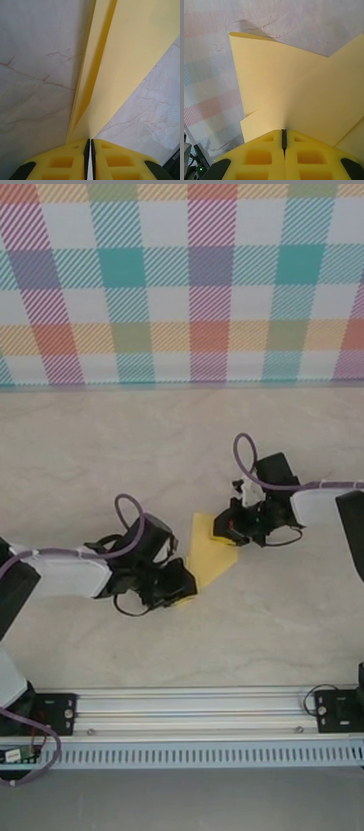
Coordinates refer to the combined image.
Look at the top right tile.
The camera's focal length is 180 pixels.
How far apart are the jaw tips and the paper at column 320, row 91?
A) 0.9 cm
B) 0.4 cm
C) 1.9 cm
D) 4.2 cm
D) 4.2 cm
